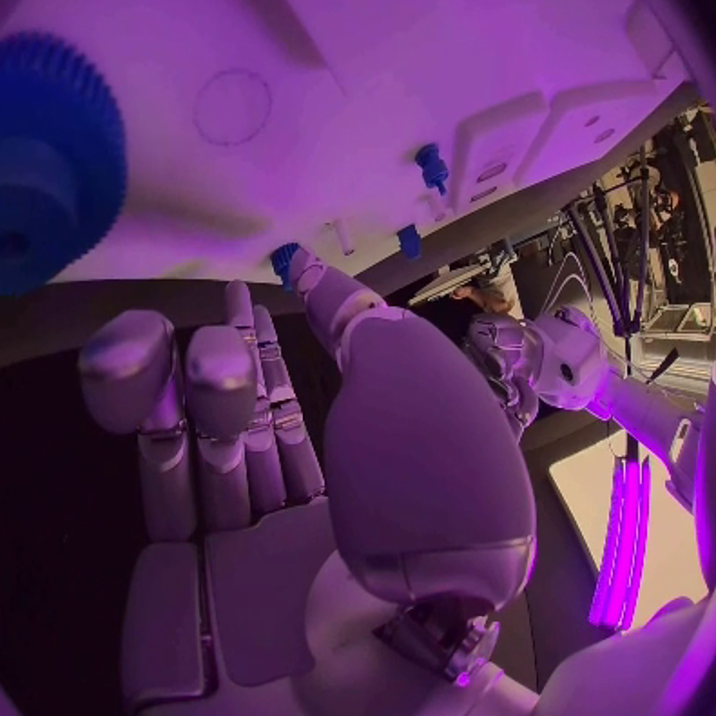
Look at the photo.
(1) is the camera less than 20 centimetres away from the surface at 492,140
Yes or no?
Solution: Yes
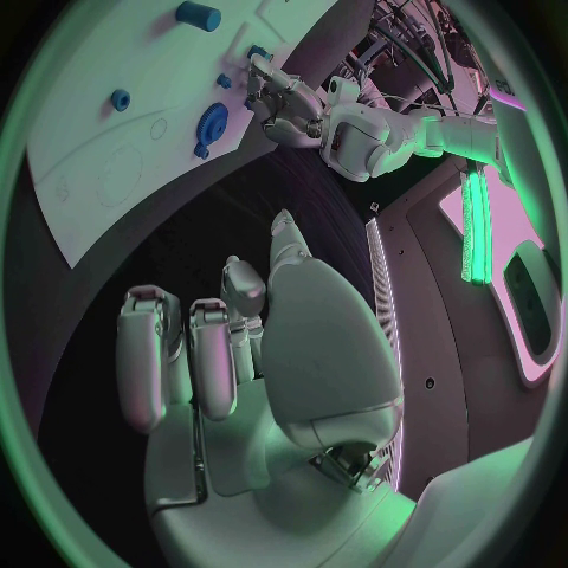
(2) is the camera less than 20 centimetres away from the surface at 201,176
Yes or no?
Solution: No
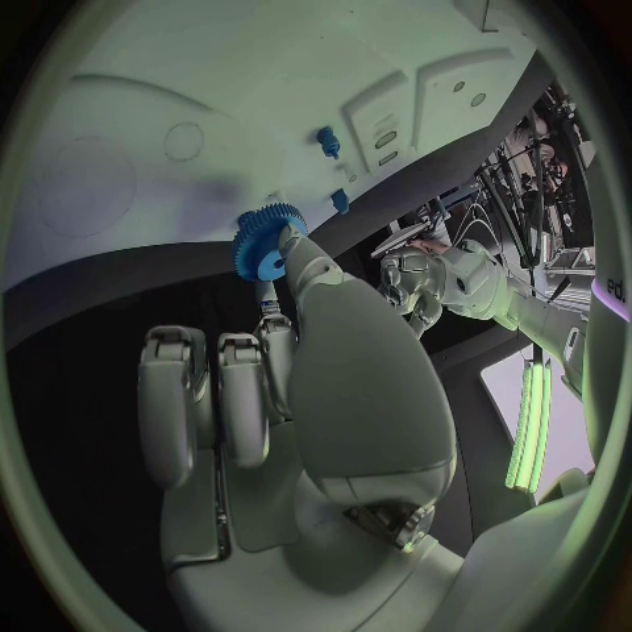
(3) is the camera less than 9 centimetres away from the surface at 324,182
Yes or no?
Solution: No
